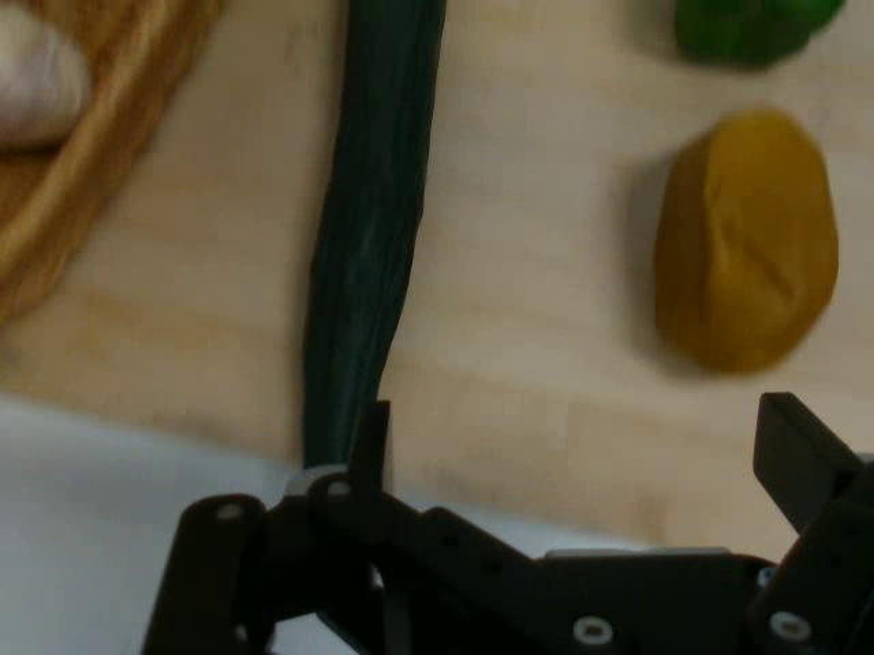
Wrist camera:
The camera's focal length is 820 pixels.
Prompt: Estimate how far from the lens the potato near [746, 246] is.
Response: 27.8 centimeters

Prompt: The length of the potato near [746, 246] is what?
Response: 9.3 centimeters

